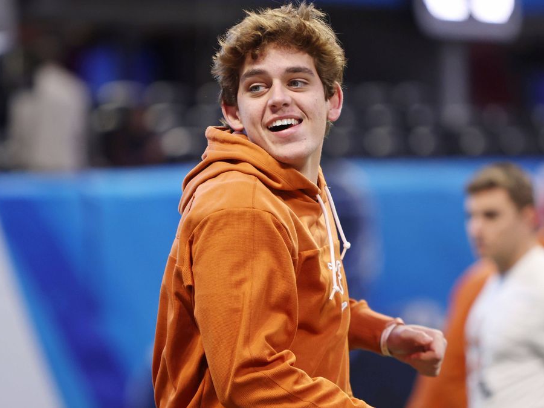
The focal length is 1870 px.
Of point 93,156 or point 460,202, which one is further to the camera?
point 93,156

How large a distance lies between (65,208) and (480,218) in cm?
275

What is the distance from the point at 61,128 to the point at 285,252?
11036 millimetres

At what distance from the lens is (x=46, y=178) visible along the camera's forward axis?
10976 millimetres

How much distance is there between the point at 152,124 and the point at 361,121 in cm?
454

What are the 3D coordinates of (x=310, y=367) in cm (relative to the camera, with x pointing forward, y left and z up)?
(449, -9, -39)

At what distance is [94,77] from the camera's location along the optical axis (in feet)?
92.9

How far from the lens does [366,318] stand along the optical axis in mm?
5236

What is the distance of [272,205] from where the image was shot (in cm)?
425

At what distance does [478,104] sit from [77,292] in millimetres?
24405

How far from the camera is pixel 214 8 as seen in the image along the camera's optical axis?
1018 inches

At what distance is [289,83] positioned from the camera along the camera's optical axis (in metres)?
4.59

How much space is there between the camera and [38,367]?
10.5 metres

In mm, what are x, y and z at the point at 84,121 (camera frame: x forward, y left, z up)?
(15849, 1588, 698)

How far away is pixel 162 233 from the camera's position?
1098 cm

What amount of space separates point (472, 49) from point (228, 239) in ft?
98.2

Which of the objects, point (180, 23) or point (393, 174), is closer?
point (393, 174)

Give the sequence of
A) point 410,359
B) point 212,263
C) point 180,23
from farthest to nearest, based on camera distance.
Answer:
point 180,23, point 410,359, point 212,263

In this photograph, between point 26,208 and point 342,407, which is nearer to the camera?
point 342,407

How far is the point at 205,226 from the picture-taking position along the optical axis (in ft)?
13.4

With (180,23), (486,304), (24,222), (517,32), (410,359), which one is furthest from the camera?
(517,32)

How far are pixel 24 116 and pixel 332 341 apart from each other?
1058 cm

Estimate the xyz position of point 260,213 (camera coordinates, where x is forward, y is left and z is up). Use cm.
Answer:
(412, 3, -2)
